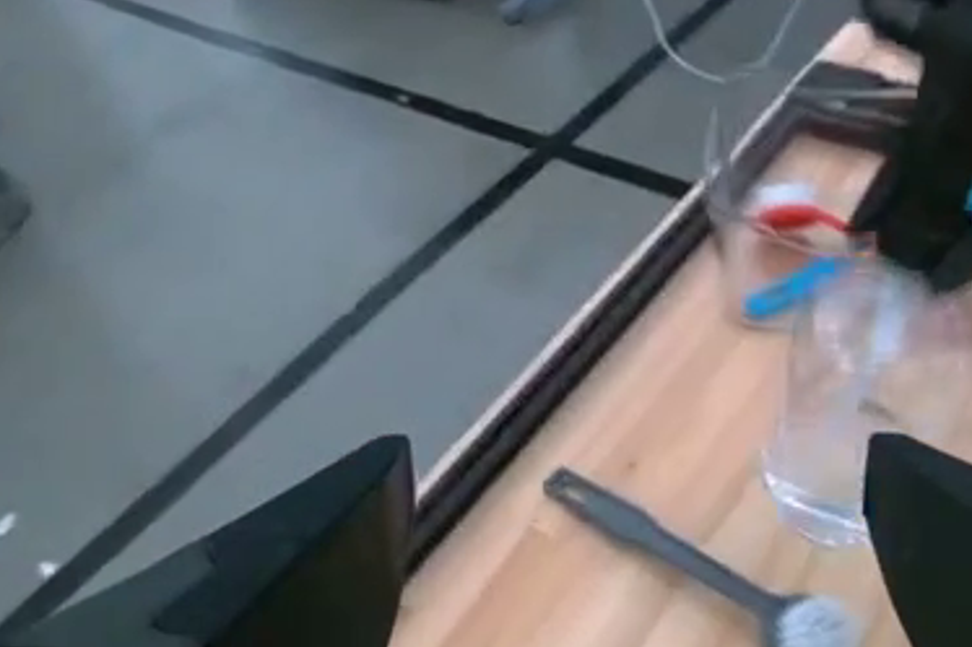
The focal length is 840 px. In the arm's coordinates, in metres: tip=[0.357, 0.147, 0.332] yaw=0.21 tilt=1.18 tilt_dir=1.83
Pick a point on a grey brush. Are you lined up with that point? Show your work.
Grey brush: at (809, 627)
Spot straight below the gripper: below the image
Offset right in the image ≈ 0.065 m
Offset up in the image ≈ 0.128 m
Image right, in the arm's axes = (cos(yaw), sin(yaw)) = (cos(0.21), sin(0.21)) = (0.978, 0.208)
Image up, in the arm's axes = (-sin(yaw), cos(yaw)) = (-0.208, 0.978)
Move = offset right × image right + offset up × image up = 0.065 × (0.978, 0.208) + 0.128 × (-0.208, 0.978) = (0.037, 0.139) m
Target = tip + move = (0.357, 0.147) + (0.037, 0.139) = (0.394, 0.286) m
Distance to move = √(0.037² + 0.139²) = 0.144 m
Lined up (within 0.02 m)? 0.144 ≥ 0.02, so no
